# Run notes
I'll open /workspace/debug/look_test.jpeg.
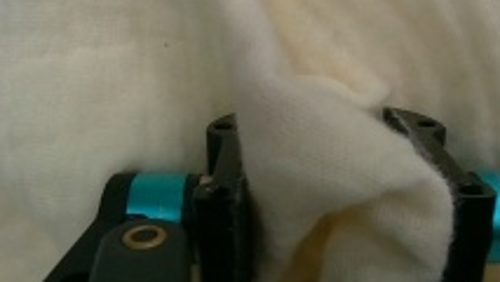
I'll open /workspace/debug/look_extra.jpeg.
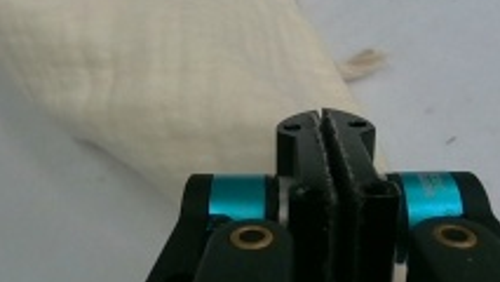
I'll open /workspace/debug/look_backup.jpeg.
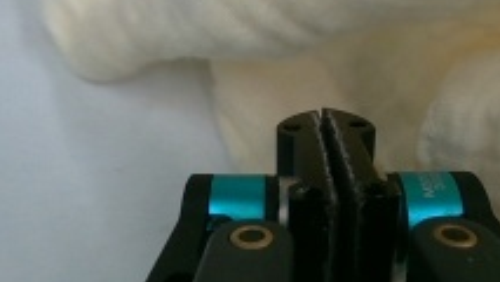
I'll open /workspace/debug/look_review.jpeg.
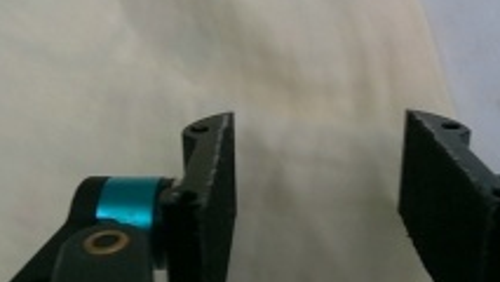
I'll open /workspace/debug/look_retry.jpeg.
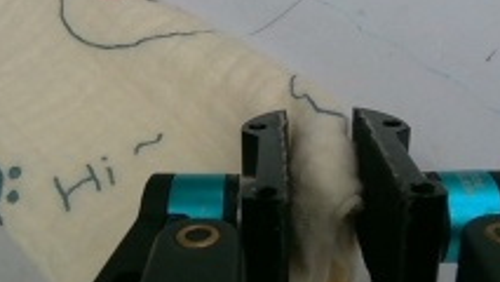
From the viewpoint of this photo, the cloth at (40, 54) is 127mm away.
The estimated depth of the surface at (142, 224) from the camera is 78mm.
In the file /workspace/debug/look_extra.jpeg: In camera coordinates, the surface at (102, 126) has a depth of 177mm.
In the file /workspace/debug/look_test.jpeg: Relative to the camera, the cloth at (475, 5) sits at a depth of 100mm.
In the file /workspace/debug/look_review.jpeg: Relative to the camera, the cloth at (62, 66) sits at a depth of 142mm.
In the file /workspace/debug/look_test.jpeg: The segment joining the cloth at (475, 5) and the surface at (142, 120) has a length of 71mm.
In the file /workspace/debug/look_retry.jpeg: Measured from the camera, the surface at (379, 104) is 134mm away.
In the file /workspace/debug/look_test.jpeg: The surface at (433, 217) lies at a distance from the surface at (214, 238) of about 33mm.
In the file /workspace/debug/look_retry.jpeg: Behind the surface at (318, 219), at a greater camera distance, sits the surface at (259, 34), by 66mm.
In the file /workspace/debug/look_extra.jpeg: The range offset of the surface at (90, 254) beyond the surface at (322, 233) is 78mm.
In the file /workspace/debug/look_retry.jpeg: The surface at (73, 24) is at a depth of 131mm.
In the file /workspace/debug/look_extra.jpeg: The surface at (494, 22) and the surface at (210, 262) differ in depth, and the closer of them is the surface at (210, 262).
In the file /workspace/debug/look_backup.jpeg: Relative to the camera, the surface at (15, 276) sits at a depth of 108mm.
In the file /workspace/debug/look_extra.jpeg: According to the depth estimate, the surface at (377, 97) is 191mm from the camera.
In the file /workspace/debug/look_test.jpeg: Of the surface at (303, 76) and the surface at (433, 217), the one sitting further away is the surface at (303, 76).
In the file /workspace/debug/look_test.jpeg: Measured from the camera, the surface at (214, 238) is 78mm away.
